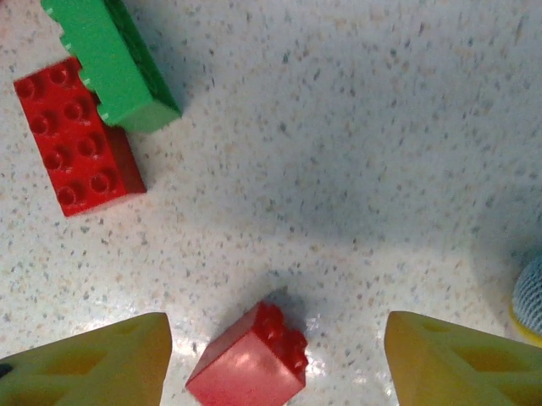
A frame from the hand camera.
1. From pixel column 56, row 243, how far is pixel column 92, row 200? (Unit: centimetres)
4.4 centimetres
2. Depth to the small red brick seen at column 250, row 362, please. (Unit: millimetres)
130 millimetres
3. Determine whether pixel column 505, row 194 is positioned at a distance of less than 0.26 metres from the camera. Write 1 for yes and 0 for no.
1
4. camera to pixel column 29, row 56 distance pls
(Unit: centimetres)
16.1 centimetres
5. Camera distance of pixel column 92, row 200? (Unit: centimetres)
14.3 centimetres
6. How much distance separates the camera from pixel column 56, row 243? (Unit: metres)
0.166 metres
